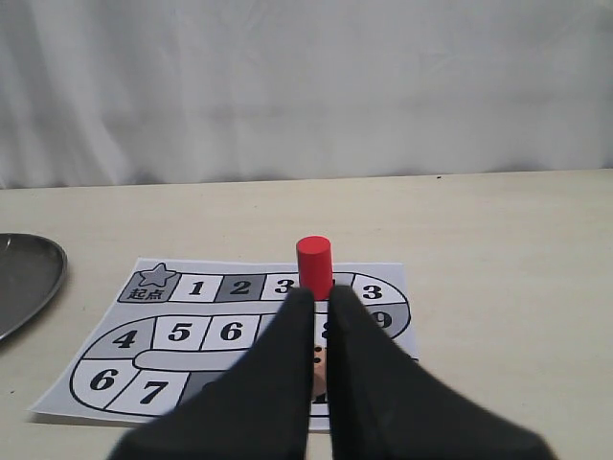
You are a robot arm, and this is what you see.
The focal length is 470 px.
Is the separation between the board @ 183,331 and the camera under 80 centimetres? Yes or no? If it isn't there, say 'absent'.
Yes.
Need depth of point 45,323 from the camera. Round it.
46 centimetres.
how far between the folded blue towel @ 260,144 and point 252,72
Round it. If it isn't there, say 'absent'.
absent
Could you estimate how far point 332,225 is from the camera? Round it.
60 centimetres.
